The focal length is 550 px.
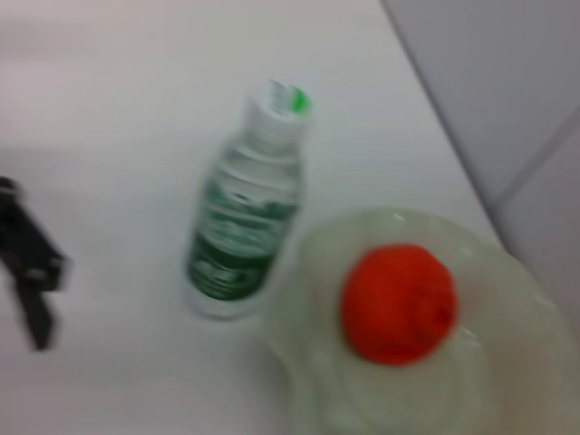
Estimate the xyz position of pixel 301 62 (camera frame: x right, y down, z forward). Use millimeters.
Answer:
(6, -171, 602)

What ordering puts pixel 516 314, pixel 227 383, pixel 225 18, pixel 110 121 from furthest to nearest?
1. pixel 225 18
2. pixel 110 121
3. pixel 516 314
4. pixel 227 383

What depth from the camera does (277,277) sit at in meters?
0.417

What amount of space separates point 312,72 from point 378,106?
3.20 inches

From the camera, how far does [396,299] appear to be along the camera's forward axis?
1.184ft

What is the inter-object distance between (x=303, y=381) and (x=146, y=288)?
13.1 centimetres

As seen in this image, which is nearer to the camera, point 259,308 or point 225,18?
point 259,308

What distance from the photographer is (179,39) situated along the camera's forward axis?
0.570m

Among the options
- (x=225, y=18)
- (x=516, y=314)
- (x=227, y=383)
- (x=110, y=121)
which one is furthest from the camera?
(x=225, y=18)

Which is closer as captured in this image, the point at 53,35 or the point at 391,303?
the point at 391,303

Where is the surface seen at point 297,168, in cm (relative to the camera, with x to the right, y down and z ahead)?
(0.1, -2.8, 29.7)

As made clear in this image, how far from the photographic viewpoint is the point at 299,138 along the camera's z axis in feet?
0.893

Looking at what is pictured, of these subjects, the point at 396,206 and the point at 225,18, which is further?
the point at 225,18

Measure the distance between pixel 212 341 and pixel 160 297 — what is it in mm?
47

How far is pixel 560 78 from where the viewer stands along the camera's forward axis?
1.483ft

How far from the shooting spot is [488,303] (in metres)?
0.419

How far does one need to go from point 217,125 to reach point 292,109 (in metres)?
0.255

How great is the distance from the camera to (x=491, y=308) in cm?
41.7

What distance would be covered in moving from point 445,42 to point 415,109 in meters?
0.079

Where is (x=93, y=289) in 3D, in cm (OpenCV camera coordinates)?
(-13.6, 4.7, 37.1)

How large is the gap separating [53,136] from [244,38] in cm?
24.6

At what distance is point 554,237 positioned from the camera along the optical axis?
1.493 ft

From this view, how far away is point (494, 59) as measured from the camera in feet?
1.732
